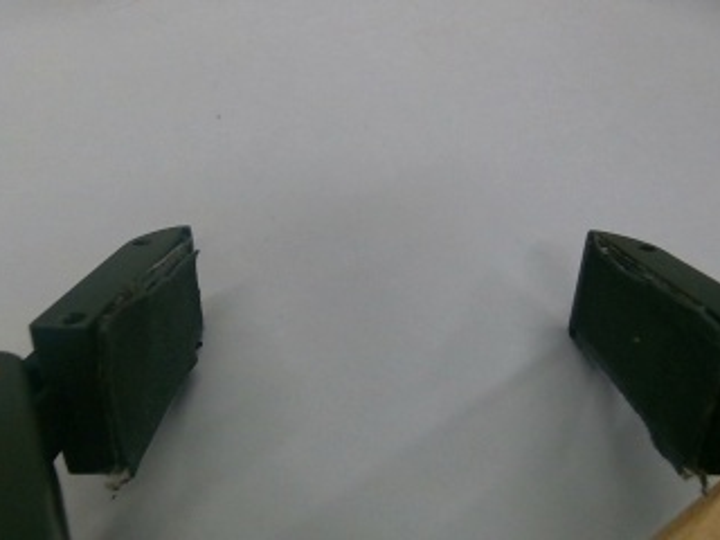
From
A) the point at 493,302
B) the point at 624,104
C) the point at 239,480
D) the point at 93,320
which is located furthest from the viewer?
the point at 624,104

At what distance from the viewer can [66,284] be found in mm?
109

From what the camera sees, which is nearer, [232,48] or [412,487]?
[412,487]

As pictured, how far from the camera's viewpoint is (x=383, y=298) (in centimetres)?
11.0

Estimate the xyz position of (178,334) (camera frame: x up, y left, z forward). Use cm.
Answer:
(-1.1, 3.1, 8.2)

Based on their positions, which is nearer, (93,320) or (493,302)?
(93,320)

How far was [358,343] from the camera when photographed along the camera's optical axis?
10.4cm

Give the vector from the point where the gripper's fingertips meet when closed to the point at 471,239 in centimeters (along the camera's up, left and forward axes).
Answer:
(0.3, -2.4, 1.3)

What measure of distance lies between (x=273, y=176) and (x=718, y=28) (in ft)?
0.564

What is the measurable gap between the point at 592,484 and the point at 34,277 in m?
0.125

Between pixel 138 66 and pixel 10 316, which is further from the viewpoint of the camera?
pixel 138 66

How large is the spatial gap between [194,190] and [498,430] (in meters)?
0.093

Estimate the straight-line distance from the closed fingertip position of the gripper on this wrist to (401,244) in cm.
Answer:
1.3

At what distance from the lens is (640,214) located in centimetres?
12.6

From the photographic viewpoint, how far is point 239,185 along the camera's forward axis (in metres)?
0.128

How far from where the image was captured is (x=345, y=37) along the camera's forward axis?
167mm

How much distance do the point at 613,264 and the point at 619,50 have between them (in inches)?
4.98

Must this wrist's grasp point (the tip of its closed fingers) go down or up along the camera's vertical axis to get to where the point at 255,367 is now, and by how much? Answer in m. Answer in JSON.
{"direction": "down", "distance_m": 0.025}

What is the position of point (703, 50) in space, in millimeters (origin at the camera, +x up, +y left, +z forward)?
(76, -119, 169)

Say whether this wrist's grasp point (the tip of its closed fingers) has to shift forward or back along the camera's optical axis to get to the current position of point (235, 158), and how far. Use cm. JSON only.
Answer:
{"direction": "forward", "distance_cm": 2.5}

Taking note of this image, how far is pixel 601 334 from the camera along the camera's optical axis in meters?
0.083

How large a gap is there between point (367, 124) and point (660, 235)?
8.3 centimetres

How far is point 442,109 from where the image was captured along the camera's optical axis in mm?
147

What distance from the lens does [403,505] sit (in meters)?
0.087

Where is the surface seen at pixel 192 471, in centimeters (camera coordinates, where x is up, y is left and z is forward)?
(-3.7, 3.1, 8.9)

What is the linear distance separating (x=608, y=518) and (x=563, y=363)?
0.030 m

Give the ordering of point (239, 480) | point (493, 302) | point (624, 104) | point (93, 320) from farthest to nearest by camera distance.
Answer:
1. point (624, 104)
2. point (493, 302)
3. point (239, 480)
4. point (93, 320)
